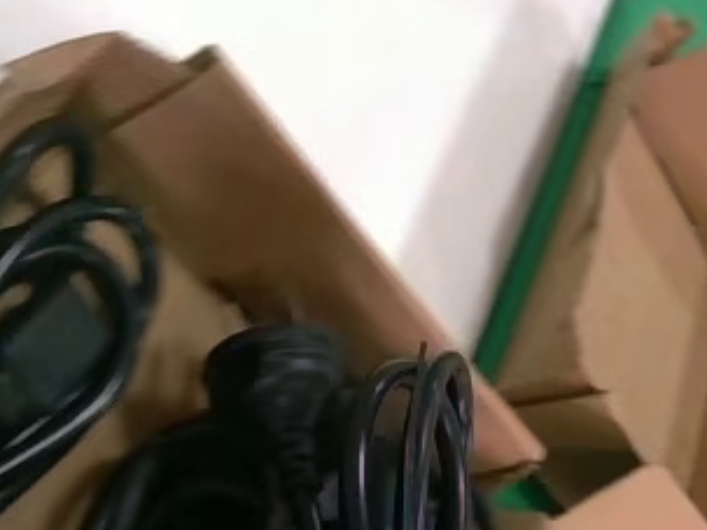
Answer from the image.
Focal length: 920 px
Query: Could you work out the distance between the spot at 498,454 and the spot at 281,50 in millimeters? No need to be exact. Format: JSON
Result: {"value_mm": 162}
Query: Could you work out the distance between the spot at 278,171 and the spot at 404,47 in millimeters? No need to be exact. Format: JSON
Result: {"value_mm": 168}
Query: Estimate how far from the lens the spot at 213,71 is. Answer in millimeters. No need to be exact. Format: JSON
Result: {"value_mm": 230}
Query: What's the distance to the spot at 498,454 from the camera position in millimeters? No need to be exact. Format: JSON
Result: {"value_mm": 307}
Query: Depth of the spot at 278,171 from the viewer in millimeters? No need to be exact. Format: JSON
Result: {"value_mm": 247}
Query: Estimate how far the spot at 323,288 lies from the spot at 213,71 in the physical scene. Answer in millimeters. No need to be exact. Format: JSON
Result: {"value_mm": 73}
